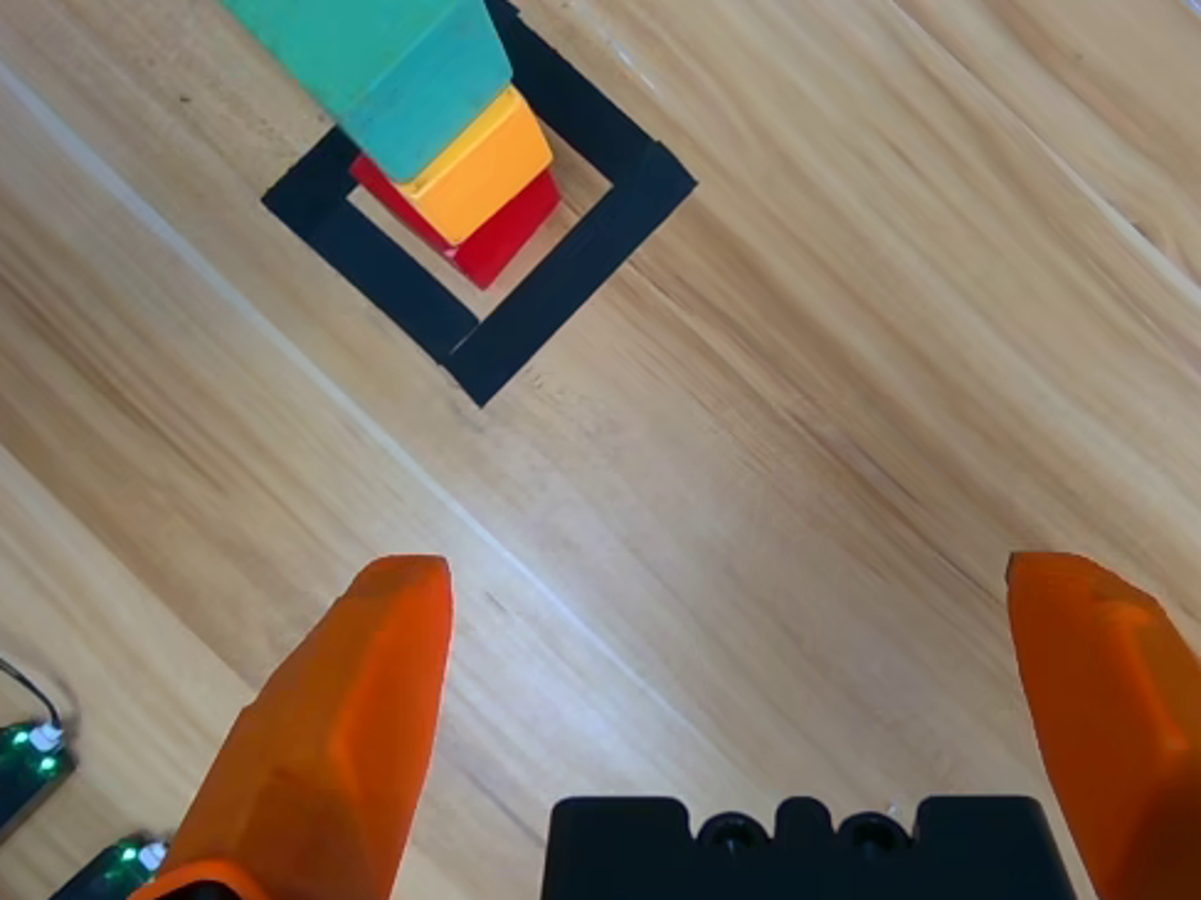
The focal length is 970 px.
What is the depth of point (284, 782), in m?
0.091
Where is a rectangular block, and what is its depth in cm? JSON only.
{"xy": [366, 8], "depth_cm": 19.7}
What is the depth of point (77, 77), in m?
0.318
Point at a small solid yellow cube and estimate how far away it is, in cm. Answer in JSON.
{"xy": [499, 156], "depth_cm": 25.1}
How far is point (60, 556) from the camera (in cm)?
31.7
